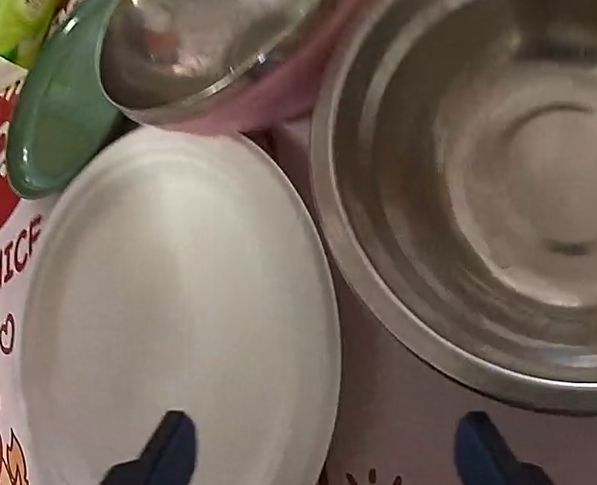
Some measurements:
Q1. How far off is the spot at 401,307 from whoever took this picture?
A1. 0.109 metres.

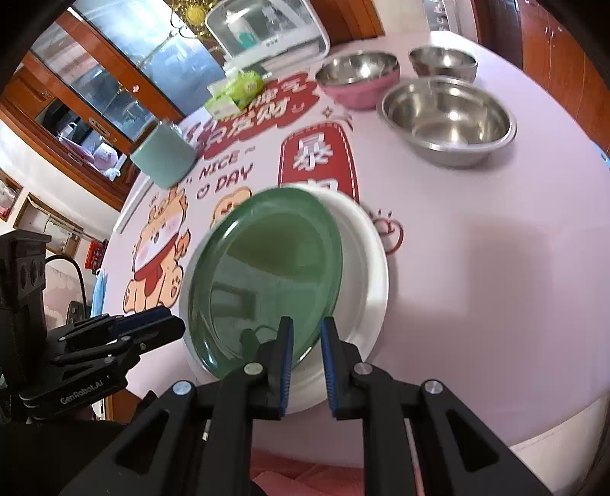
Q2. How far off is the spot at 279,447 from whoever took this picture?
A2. 0.156 metres.

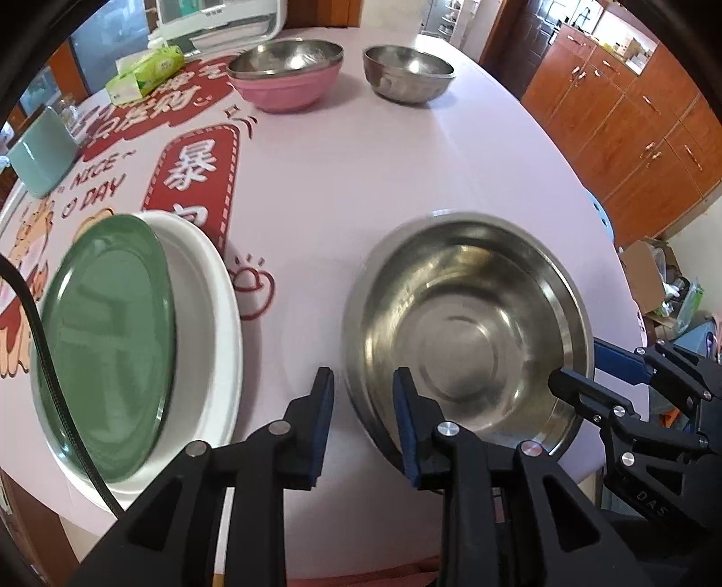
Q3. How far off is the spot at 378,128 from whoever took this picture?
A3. 0.240 metres.

